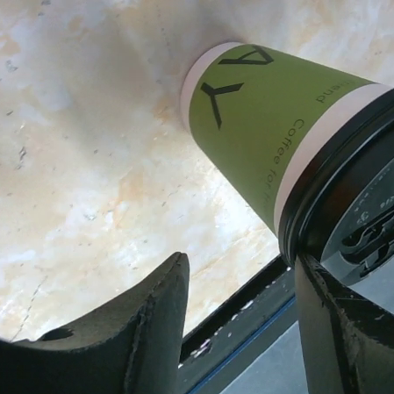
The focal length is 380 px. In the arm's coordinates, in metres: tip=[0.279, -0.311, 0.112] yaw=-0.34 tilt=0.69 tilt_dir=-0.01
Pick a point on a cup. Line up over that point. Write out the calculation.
Cup: at (271, 115)
Going straight down, the gripper lands at: (131, 160)
Error right in the picture ≈ 0.032 m
Error up in the picture ≈ 0.045 m
Picture right, in the arm's axes = (cos(yaw), sin(yaw)) = (cos(-0.34), sin(-0.34)) = (0.943, -0.333)
Picture up, in the arm's axes = (-sin(yaw), cos(yaw)) = (0.333, 0.943)
Move = error right * picture right + error up * picture up = 0.032 * (0.943, -0.333) + 0.045 * (0.333, 0.943) = (0.045, 0.032) m
Target = tip + move = (0.279, -0.311) + (0.045, 0.032) = (0.324, -0.279) m
Distance to move = sqrt(0.045^2 + 0.032^2) = 0.055 m
Lined up before the move (within 0.02 m)? 0.055 >= 0.02, so no
